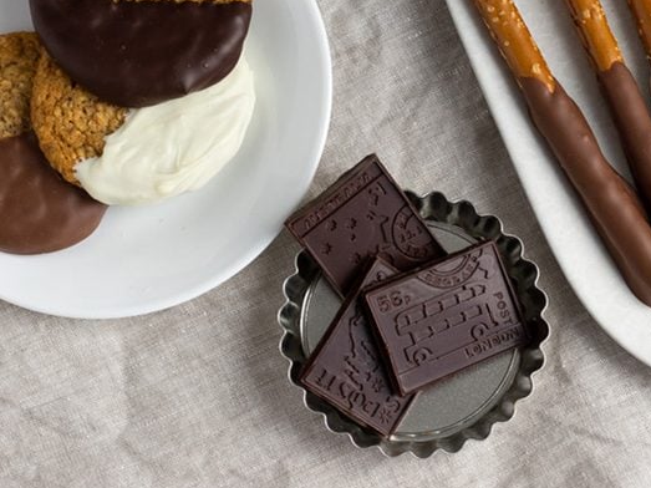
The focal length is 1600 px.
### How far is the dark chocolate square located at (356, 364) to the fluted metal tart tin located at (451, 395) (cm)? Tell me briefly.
Straight line: 3.9 centimetres.

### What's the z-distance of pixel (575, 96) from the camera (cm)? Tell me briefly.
Close to 62.7 centimetres.

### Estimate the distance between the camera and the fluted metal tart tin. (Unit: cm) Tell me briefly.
Its depth is about 60.7 centimetres.

